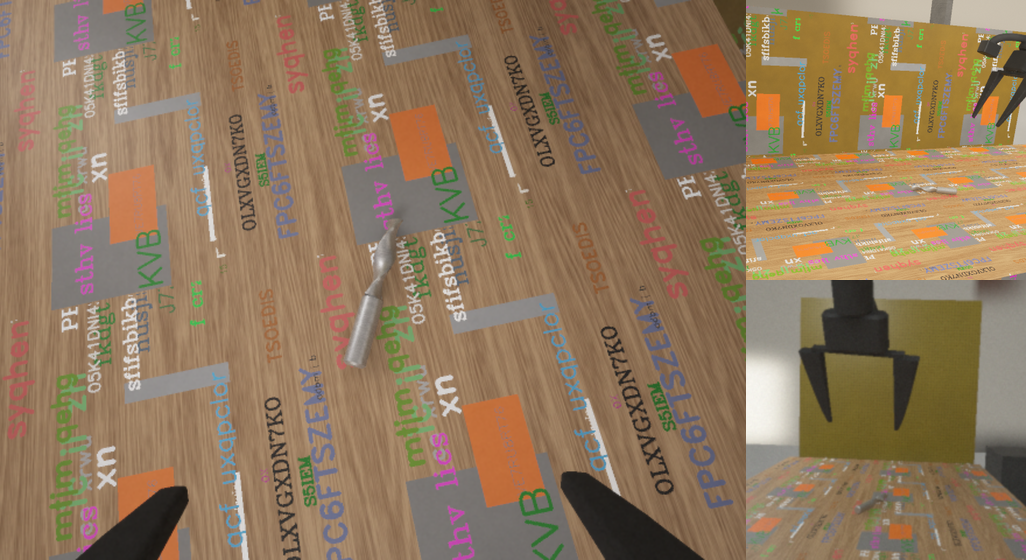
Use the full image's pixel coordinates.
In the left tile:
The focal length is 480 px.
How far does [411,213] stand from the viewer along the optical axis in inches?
11.19

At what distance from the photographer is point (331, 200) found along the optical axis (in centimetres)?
29.0

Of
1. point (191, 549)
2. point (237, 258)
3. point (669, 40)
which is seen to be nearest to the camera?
point (191, 549)

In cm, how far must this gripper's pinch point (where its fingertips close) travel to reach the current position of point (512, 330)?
16.8

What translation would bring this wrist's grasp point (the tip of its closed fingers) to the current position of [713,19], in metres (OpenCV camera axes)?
(0.222, -0.219, 0.200)

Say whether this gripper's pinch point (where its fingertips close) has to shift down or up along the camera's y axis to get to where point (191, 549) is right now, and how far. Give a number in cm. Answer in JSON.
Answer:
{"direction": "down", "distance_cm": 8.6}

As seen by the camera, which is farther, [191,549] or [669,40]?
[669,40]

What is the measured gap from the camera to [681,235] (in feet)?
0.882

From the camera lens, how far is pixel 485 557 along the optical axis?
22.8 centimetres

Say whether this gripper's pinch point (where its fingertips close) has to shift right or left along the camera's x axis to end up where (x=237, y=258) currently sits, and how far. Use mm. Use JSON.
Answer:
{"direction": "left", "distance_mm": 81}

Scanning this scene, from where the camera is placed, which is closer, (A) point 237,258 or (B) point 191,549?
(B) point 191,549

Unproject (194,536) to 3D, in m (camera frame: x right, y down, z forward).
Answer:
(-0.089, 0.129, 0.240)

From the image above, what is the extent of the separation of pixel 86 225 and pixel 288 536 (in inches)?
8.66

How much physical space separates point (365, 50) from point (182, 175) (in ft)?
0.484

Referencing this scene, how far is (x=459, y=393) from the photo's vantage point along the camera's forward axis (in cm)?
25.2

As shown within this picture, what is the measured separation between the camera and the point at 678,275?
0.262 m

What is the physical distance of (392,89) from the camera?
0.311 m

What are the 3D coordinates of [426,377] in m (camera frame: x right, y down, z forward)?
(0.029, 0.052, 0.255)

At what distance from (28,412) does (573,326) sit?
30.4 cm

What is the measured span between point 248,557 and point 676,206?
30.0 cm

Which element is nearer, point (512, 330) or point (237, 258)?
point (512, 330)

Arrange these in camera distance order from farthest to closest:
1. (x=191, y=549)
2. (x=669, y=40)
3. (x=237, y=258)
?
(x=669, y=40)
(x=237, y=258)
(x=191, y=549)

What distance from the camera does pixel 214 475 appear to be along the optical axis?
248 mm

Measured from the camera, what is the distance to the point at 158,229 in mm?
293

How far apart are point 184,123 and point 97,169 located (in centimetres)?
6.3

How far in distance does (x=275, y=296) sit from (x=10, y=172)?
0.664ft

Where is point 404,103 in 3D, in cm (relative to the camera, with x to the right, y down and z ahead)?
(2.0, -11.4, 30.8)
